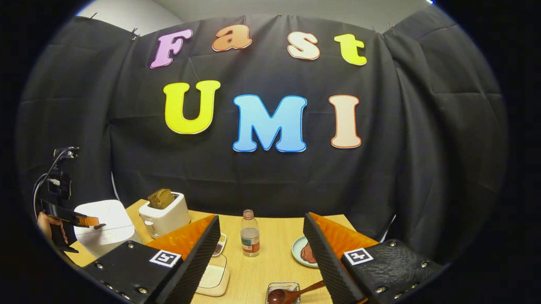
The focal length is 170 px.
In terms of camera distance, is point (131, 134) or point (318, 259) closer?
point (318, 259)

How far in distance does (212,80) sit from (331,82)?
655 mm

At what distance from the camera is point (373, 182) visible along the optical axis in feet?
2.751

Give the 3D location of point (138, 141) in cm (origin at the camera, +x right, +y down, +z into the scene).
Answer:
(-77.2, -6.5, 75.6)

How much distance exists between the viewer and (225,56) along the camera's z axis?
778 millimetres

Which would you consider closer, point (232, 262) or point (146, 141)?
point (232, 262)

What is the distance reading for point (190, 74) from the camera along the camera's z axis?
0.770 m

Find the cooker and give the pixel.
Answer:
(106, 226)

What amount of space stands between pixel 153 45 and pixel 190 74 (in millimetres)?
450

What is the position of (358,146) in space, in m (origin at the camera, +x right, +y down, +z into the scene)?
(0.487, -0.032, 0.839)

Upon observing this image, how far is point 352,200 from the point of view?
0.859m

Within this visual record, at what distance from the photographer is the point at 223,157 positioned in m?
0.820

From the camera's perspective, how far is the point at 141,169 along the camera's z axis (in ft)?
2.548

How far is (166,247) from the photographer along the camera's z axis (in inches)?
2.96

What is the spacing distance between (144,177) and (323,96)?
115.8 centimetres

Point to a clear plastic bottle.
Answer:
[250,234]

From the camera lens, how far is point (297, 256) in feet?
1.591

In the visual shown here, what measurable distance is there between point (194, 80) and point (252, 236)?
890 mm
